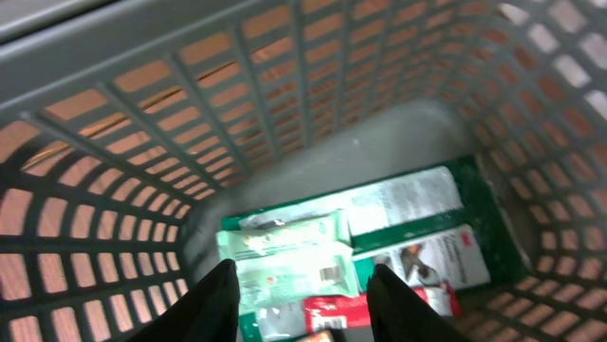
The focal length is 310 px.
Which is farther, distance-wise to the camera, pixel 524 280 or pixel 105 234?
pixel 524 280

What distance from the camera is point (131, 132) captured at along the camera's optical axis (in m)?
0.192

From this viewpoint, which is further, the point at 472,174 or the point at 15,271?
the point at 472,174

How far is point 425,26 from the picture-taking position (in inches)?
9.87

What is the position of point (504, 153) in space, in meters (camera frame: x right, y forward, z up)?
(0.215, 0.332, 0.019)

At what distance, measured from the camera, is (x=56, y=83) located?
0.140 m

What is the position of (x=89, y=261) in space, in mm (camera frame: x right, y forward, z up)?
(-148, 208, -62)

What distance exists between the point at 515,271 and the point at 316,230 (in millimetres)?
215

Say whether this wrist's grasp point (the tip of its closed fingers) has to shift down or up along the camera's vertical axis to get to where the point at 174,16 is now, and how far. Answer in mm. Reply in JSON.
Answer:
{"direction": "up", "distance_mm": 105}

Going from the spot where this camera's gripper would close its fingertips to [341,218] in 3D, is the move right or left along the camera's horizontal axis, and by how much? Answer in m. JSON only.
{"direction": "right", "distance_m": 0.039}

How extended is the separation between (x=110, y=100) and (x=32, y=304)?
11.4 centimetres

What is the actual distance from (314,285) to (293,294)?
22mm

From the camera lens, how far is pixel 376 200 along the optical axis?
1.115 feet

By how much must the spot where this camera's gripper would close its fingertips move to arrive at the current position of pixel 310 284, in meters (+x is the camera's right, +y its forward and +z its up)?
(0.005, 0.200, -0.075)

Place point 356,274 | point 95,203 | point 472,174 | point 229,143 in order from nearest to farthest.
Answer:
point 95,203 → point 229,143 → point 356,274 → point 472,174

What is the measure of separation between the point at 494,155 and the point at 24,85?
39.8 cm

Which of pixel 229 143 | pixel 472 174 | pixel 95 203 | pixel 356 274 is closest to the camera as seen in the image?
pixel 95 203

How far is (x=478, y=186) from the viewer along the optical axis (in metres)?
0.347

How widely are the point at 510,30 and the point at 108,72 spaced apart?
30.1cm

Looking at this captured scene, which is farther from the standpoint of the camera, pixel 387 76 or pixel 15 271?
pixel 387 76

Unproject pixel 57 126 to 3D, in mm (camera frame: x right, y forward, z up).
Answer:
(-132, 162, 24)

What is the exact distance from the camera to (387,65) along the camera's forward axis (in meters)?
0.276

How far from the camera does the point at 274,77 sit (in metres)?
0.213

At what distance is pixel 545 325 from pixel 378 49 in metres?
0.253

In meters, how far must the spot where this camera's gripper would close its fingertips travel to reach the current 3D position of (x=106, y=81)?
0.138

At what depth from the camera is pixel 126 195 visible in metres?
0.240

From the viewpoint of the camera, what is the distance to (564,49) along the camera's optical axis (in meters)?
0.235
